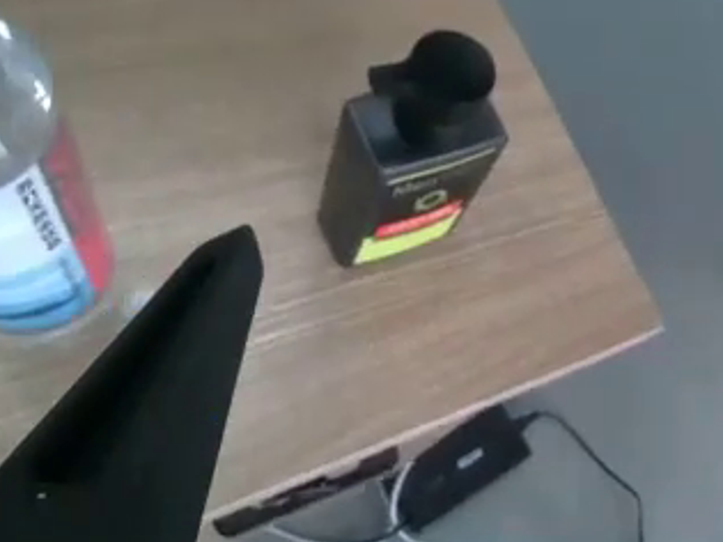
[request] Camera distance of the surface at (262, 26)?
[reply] Around 42.1 cm.
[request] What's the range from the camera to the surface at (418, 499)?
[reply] Around 106.0 cm.
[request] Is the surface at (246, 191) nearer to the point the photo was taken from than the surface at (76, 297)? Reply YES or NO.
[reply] NO.
